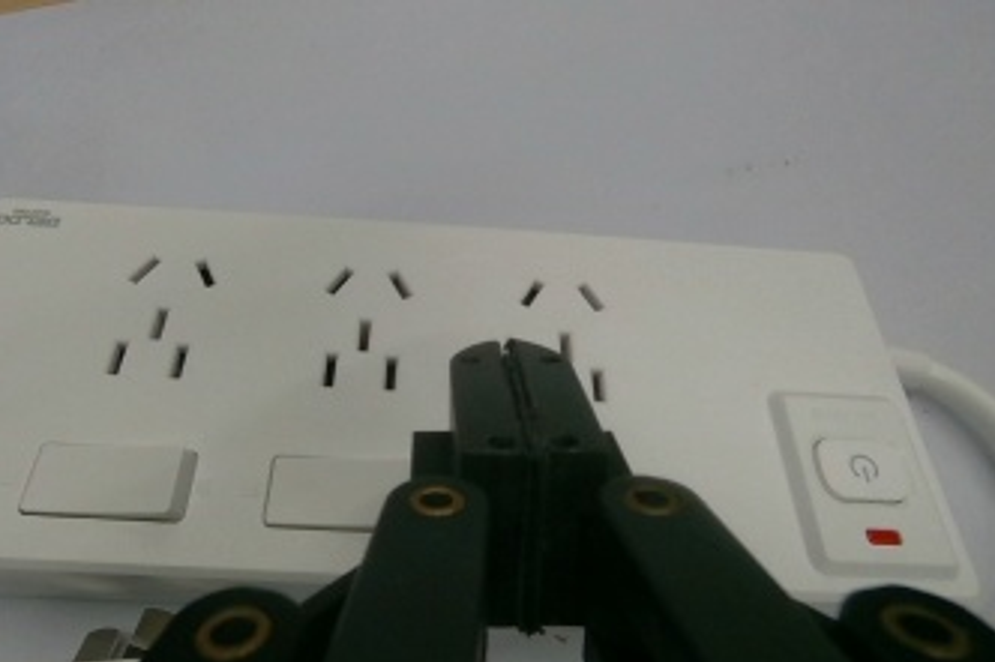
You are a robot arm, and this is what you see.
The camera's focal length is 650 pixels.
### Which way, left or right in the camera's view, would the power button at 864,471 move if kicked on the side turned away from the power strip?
Left

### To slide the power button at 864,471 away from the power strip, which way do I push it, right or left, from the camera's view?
Right

